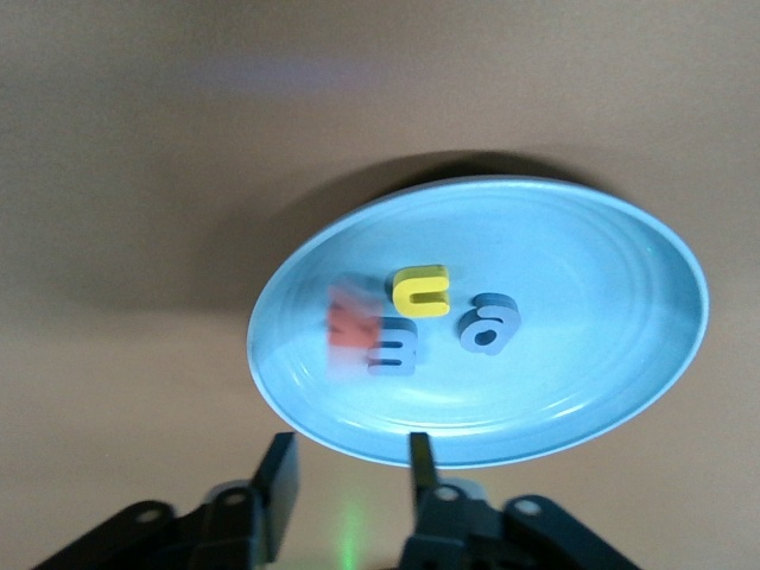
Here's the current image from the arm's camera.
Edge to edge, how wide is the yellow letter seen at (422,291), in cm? The yellow letter seen at (422,291): about 2.5 cm.
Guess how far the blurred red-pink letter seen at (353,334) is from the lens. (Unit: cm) It's about 20.4 cm away.
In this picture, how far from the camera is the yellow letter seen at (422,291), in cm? The depth is 19.1 cm.
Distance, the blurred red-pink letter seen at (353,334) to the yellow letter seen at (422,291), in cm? ~3.7 cm
